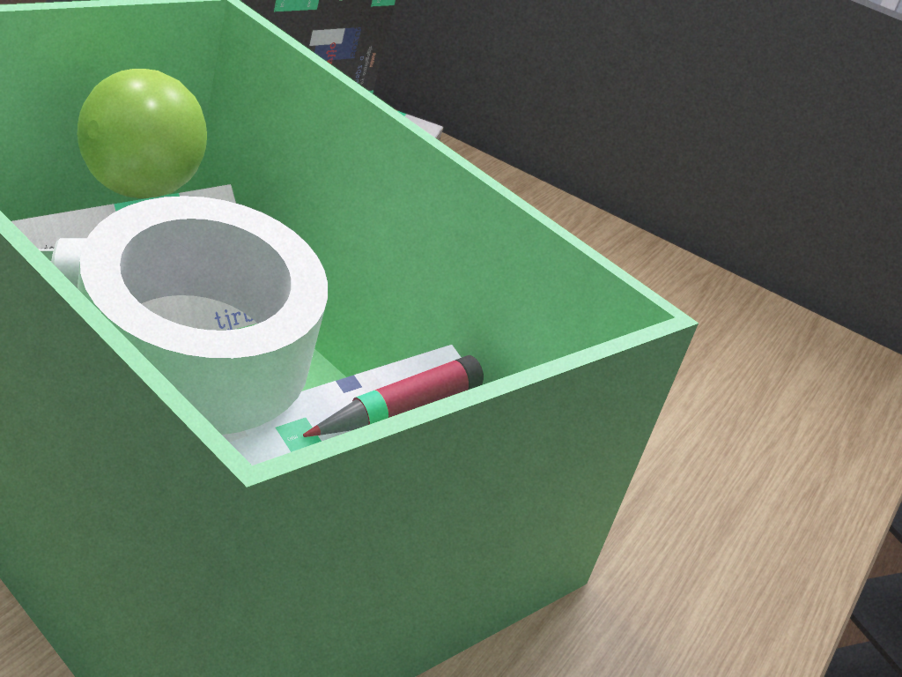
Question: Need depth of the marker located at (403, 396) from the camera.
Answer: ~62.2 cm

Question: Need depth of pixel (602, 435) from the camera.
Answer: ~60.6 cm

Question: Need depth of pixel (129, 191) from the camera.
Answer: ~72.0 cm

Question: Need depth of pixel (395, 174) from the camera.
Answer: ~72.3 cm

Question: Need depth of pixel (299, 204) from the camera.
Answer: ~79.0 cm

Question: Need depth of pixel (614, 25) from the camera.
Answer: ~104.8 cm

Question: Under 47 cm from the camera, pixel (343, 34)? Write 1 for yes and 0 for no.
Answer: 0

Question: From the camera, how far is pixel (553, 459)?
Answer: ~58.4 cm

